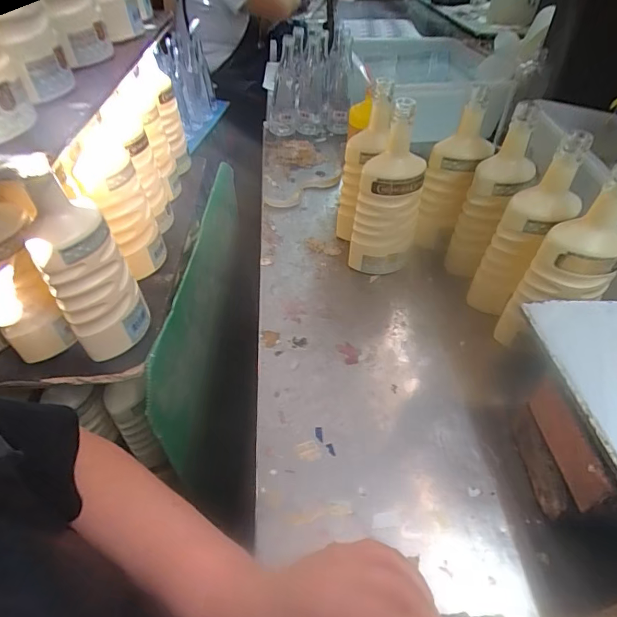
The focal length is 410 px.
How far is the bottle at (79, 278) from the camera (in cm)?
46.3
